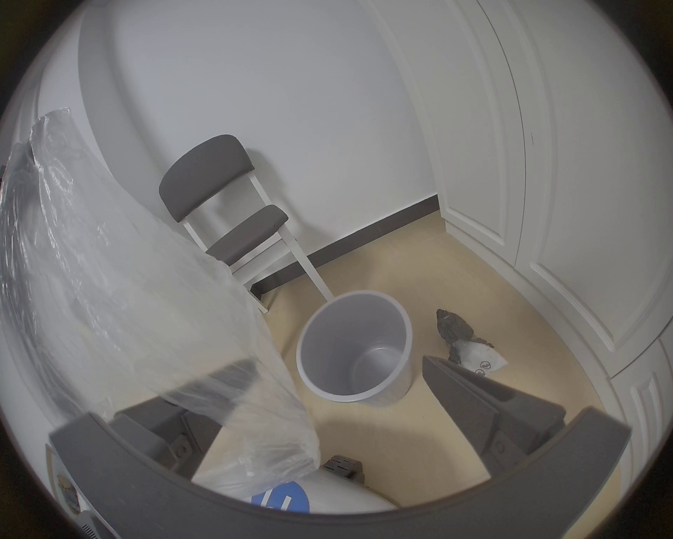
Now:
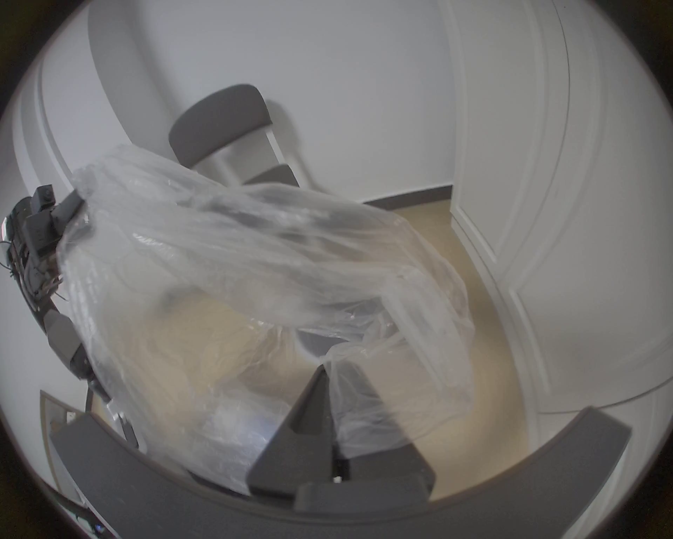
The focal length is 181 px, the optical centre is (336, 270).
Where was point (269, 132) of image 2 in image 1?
[253, 177]
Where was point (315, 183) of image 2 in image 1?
[304, 221]
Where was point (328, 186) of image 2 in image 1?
[318, 222]
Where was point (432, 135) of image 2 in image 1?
[404, 151]
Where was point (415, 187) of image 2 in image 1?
[402, 206]
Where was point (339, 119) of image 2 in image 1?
[316, 156]
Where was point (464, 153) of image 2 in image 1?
[437, 152]
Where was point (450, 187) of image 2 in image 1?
[436, 197]
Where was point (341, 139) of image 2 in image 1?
[321, 175]
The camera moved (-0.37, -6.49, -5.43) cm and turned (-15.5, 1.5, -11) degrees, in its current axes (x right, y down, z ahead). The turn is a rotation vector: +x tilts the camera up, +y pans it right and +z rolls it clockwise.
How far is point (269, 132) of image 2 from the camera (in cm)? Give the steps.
Same point in image 1: (253, 177)
Lens distortion: too large to triangulate
Estimated depth ≈ 55.3 cm
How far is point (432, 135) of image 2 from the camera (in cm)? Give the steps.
Same point in image 1: (404, 151)
Lens distortion: too large to triangulate
Estimated depth ≈ 62.4 cm
